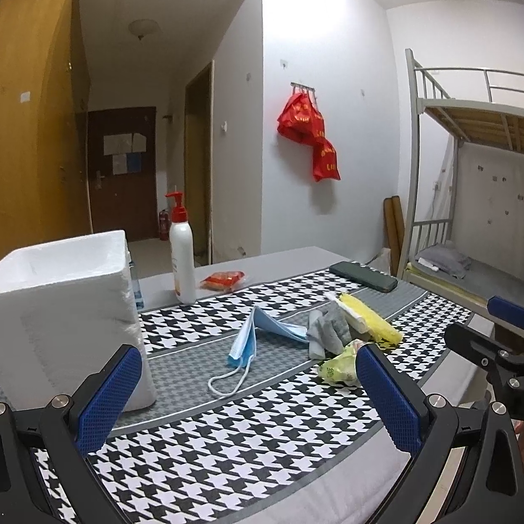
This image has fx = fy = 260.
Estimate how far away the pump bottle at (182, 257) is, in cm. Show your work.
Actual size ≈ 20.1 cm
Endpoints: (177, 190), (186, 304)
Size in the image = √((186 - 177)² + (304 - 190)²) = 114 px
Depth = focal length · actual size / size in the image = 260 · 20.1 / 114 = 45.8 cm
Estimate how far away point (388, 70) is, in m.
1.65
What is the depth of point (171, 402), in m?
0.25
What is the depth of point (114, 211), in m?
3.39
